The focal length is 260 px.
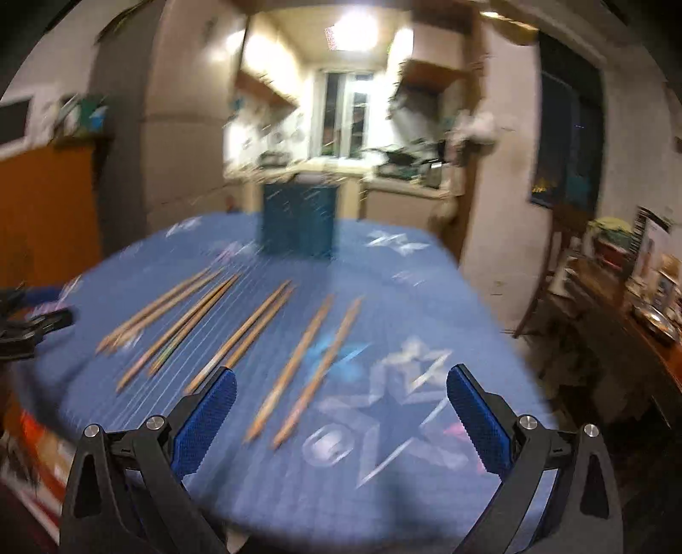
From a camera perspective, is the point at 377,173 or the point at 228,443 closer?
the point at 228,443

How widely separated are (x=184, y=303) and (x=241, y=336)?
0.369ft

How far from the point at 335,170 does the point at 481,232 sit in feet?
6.625

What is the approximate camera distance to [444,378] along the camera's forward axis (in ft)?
0.720

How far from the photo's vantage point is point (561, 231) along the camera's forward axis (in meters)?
1.182

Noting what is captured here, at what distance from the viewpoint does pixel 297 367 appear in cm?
22.3

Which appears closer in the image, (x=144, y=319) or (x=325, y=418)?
(x=325, y=418)

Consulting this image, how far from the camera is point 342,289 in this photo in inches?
14.20

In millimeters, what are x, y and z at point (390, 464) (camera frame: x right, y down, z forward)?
(33, 115, 144)

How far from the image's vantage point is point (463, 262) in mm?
1378

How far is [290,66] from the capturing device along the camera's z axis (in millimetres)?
2057

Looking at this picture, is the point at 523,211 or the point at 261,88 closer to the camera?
the point at 523,211

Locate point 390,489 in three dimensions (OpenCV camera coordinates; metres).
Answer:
(0.031, 0.124, 0.127)

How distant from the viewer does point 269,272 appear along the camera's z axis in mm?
395

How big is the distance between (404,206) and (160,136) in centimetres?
137.4

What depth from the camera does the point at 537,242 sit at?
126.8 cm

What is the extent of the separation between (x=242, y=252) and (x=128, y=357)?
0.991 ft

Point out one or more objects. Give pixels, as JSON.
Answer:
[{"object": "cluttered sideboard", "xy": [631, 289]}]
